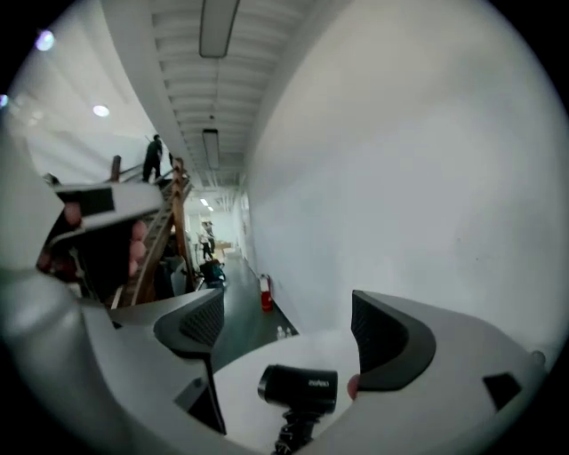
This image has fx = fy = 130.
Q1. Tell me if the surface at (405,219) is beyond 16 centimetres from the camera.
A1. Yes.

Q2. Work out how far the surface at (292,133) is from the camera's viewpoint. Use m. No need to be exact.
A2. About 0.78 metres.

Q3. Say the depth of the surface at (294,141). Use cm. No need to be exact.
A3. About 77 centimetres.

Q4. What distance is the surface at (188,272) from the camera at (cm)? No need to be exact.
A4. About 201 centimetres.

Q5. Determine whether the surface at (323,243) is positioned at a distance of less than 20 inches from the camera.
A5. No.

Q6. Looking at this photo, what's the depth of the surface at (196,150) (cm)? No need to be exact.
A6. About 206 centimetres.

